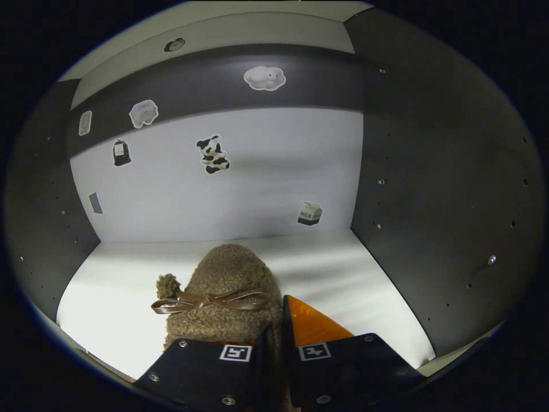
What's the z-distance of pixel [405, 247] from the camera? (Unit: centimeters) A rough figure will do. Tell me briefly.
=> Pixel [405, 247] sits 16 centimeters from the camera.
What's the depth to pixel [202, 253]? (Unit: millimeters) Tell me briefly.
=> Pixel [202, 253] sits 256 millimeters from the camera.
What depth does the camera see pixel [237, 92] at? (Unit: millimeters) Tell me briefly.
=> Pixel [237, 92] sits 182 millimeters from the camera.
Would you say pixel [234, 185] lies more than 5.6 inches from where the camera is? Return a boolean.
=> true
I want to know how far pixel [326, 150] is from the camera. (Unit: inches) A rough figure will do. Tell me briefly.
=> Looking through the camera, pixel [326, 150] is about 9 inches away.
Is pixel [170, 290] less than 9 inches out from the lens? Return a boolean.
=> true
